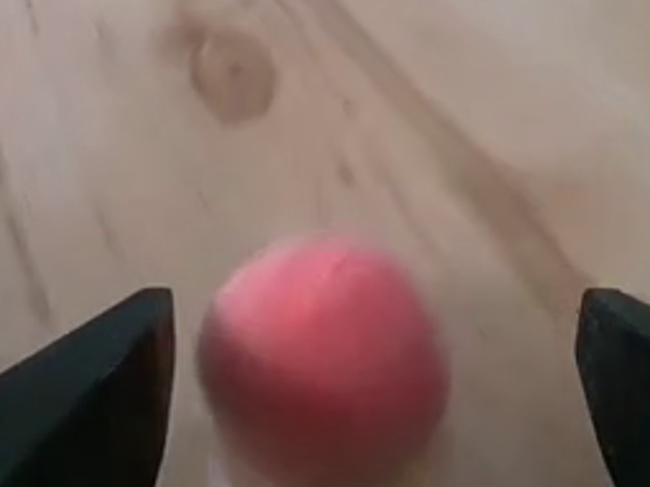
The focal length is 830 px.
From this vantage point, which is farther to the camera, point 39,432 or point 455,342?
point 455,342

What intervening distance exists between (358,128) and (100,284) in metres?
0.06

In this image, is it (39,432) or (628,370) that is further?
(628,370)

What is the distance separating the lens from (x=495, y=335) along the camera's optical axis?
0.13 metres

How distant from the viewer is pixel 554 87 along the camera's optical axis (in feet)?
0.53

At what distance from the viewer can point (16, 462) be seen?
6.3cm

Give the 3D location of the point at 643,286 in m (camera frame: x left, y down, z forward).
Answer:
(-0.052, 0.007, 0.134)

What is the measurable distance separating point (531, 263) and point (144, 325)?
0.07 m

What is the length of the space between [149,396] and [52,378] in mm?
16

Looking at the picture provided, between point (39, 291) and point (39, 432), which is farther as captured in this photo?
point (39, 291)

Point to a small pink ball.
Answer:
(319, 355)

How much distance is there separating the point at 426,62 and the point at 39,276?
8.5 cm

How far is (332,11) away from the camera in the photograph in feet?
0.57

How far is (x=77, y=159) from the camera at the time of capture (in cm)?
15.0

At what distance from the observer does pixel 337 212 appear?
14.3cm

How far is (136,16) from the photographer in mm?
173

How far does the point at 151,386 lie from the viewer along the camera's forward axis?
93mm

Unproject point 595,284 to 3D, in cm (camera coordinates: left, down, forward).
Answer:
(-4.4, 0.6, 13.5)
